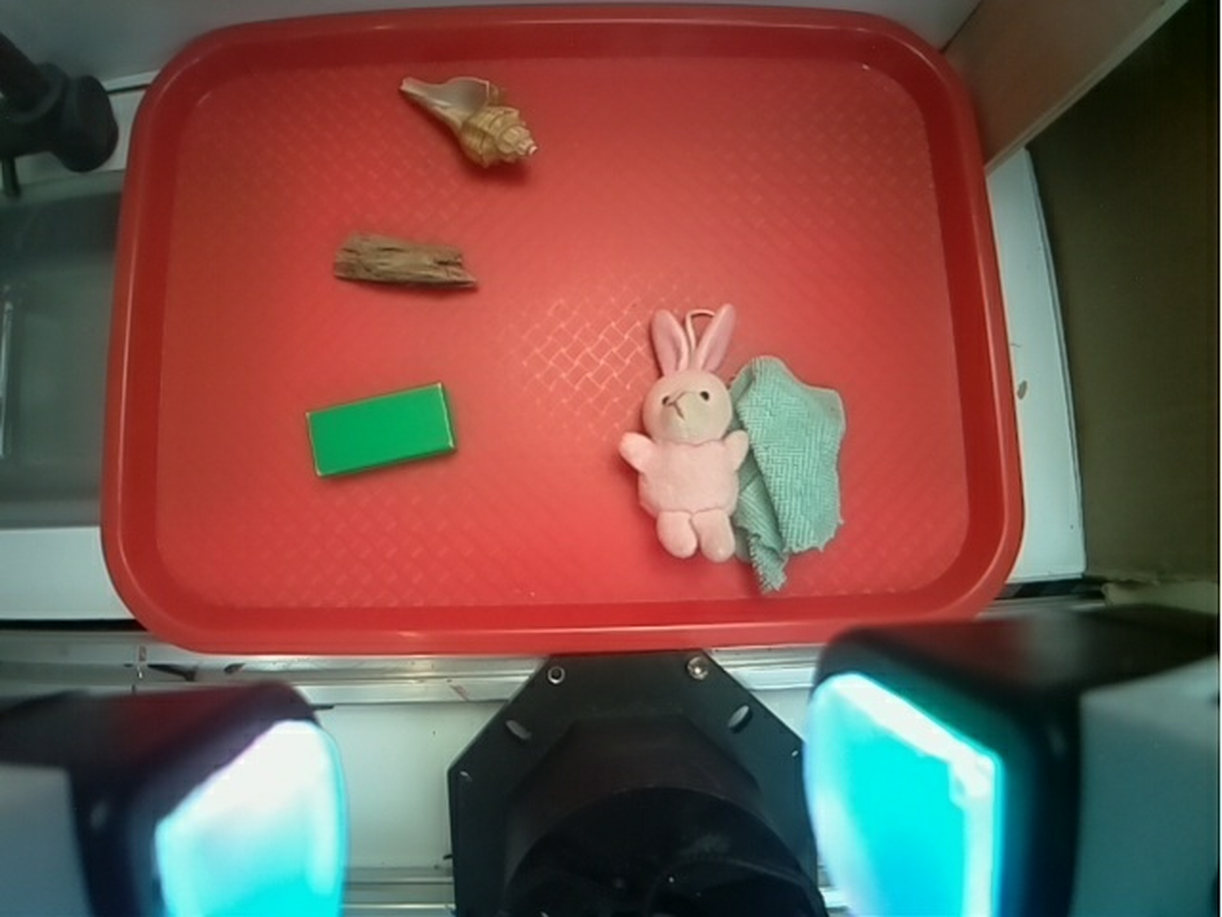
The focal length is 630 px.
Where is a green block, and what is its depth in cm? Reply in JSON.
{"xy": [380, 428], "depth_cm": 27.2}
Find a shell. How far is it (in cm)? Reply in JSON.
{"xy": [470, 119], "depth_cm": 27.1}
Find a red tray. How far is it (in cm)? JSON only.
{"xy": [896, 230], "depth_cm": 29.5}
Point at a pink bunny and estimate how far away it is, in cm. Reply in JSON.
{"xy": [684, 447], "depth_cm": 25.1}
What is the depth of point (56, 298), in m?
0.30
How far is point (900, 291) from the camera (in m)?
0.29
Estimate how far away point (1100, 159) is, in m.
0.26
